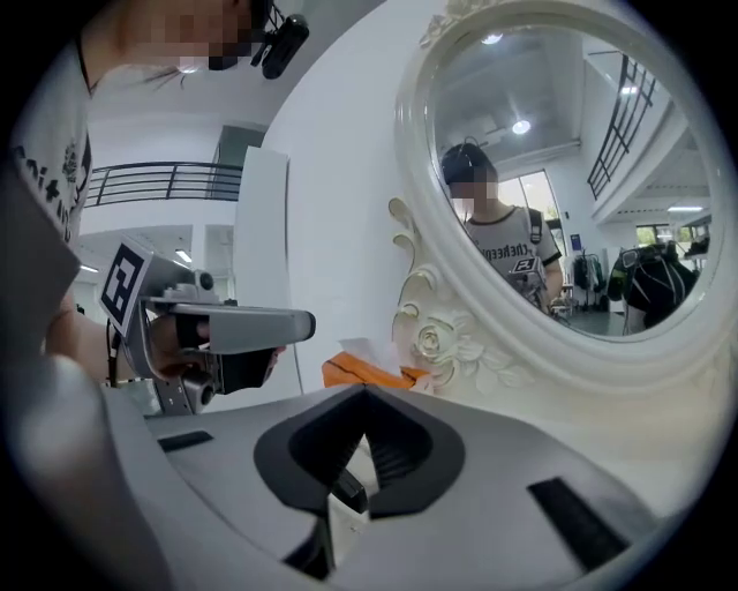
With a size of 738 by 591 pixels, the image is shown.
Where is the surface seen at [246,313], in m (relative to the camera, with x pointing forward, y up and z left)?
(0.107, -0.013, 0.086)

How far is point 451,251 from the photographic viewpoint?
0.206m

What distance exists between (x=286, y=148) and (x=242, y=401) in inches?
55.87

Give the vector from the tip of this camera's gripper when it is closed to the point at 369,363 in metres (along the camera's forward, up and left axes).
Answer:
(0.143, -0.049, -0.007)

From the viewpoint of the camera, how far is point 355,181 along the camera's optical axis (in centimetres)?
36.5

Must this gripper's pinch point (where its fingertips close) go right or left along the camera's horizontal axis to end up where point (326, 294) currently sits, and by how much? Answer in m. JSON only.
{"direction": "left", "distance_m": 0.120}

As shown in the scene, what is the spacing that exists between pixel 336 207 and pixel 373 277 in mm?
238

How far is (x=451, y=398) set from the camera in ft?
0.753

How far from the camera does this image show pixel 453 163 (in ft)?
0.684

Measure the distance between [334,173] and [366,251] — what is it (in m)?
0.276

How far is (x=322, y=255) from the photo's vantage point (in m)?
0.514

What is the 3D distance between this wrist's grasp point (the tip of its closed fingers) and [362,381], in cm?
13.7

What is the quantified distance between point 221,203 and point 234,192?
0.415 meters

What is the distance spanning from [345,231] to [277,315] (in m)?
0.337

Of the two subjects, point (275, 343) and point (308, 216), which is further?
point (308, 216)

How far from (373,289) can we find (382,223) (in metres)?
0.130

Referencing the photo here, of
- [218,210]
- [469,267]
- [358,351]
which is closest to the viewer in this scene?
[469,267]

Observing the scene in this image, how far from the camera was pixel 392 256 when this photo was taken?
30.2 centimetres

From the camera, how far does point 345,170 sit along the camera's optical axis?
0.393 meters

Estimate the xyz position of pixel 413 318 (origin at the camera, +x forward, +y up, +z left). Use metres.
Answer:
(0.269, -0.037, -0.070)

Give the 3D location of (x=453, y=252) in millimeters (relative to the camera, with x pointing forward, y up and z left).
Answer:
(203, 53, -106)

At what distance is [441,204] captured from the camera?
21.1 cm

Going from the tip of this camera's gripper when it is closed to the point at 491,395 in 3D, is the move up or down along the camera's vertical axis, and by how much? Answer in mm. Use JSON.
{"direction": "down", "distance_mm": 82}

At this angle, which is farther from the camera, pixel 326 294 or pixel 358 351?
pixel 326 294

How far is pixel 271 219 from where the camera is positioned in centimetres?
75.4

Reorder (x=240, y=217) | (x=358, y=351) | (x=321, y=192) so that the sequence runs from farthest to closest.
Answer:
(x=240, y=217) > (x=321, y=192) > (x=358, y=351)
